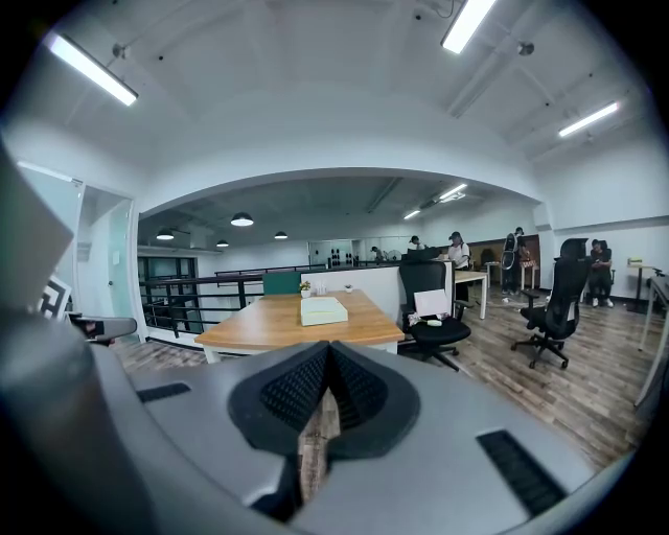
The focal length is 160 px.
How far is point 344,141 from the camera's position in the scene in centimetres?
161.9

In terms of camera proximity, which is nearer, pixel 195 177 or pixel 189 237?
pixel 195 177

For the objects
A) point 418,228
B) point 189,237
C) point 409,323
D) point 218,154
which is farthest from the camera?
point 418,228

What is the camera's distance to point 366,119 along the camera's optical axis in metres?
1.617

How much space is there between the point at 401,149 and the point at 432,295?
1.777m

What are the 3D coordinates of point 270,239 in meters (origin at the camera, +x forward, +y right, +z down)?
(6.039, -2.480, -0.950)

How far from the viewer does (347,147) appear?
1622mm

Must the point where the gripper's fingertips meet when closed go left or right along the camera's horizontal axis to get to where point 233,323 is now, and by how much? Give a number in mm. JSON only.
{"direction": "left", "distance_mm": 574}

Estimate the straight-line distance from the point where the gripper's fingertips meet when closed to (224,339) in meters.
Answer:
0.770

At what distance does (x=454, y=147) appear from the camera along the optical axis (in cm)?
167.0

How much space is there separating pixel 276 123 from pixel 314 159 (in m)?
0.791

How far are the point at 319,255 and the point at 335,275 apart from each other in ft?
14.480

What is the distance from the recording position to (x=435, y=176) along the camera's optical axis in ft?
5.672

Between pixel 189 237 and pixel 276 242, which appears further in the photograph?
pixel 276 242

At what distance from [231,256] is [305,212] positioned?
11.948 feet

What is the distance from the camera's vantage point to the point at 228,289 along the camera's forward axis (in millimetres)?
6288

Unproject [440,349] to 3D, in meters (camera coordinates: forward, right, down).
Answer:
(1.318, 1.120, 0.891)

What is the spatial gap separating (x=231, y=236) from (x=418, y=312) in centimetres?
702.8

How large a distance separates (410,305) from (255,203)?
5496 millimetres

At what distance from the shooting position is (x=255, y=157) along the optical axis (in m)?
1.583

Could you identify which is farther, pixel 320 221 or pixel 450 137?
pixel 320 221

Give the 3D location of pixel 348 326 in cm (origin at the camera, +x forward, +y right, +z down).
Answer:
(73.9, 8.1, 31.0)

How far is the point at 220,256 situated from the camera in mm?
5973

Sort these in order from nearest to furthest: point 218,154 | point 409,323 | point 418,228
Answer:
point 409,323, point 218,154, point 418,228

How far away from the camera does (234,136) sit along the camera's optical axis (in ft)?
5.080

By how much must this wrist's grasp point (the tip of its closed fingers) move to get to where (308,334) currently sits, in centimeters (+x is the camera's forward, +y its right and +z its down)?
(56.5, -9.8, 27.0)

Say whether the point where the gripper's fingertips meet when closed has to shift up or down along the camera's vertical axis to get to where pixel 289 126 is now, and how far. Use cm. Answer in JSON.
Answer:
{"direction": "up", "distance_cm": 177.7}
